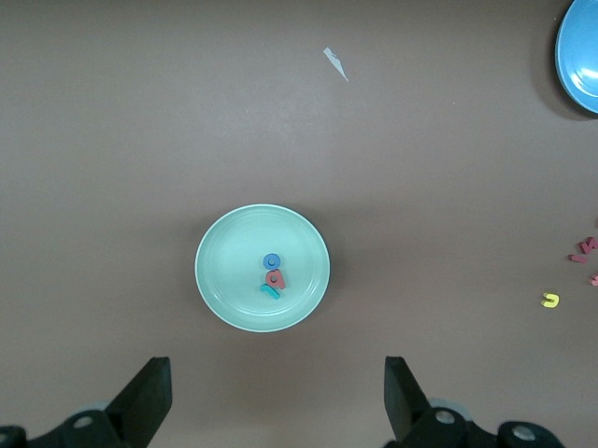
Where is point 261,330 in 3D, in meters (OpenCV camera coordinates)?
(-0.062, 0.157, 0.551)

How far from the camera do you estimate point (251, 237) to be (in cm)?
54.6

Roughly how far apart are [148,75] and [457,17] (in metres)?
0.443

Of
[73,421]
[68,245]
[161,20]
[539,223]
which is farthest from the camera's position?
[539,223]

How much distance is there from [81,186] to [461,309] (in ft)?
2.033

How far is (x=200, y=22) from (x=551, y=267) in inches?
26.00

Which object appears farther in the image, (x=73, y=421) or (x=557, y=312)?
(x=557, y=312)

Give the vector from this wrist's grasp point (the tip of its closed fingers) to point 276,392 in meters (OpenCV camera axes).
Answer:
(-0.033, 0.213, 0.439)

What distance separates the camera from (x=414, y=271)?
580mm

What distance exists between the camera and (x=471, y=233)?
0.575 m

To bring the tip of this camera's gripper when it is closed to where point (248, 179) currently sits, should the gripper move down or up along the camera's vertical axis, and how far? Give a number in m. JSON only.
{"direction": "up", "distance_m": 0.134}

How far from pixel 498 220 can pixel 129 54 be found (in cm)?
59.9

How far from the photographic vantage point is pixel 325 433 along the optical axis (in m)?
0.625

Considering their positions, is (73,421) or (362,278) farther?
(362,278)

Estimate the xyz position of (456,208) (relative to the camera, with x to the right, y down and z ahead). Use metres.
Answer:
(0.242, -0.031, 0.565)

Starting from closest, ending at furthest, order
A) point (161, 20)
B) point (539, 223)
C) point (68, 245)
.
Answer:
1. point (161, 20)
2. point (68, 245)
3. point (539, 223)

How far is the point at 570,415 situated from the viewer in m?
0.655

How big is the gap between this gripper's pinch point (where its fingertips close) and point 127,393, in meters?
0.066

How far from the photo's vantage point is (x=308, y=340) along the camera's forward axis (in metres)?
0.590

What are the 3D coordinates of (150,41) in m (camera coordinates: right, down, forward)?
(-0.206, -0.254, 0.489)

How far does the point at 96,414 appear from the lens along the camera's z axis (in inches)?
4.23

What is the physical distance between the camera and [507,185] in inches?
22.19

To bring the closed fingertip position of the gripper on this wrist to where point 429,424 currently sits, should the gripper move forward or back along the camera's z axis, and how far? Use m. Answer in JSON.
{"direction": "back", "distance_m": 0.063}

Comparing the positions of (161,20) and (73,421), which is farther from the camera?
(161,20)

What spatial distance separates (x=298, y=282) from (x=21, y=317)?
16.79 inches

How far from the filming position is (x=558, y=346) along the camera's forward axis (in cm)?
62.6

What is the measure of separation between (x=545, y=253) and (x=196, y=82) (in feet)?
1.987
